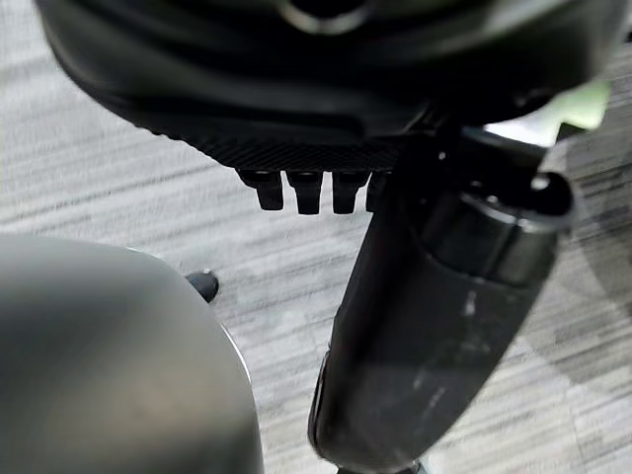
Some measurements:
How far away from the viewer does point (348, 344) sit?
It's 0.066 meters away.

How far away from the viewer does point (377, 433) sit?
It's 0.070 meters away.

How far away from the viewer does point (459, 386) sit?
It's 0.058 meters away.

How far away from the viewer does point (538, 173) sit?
It's 0.048 meters away.

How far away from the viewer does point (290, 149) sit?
It's 0.074 meters away.

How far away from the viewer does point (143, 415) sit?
It's 0.078 meters away.

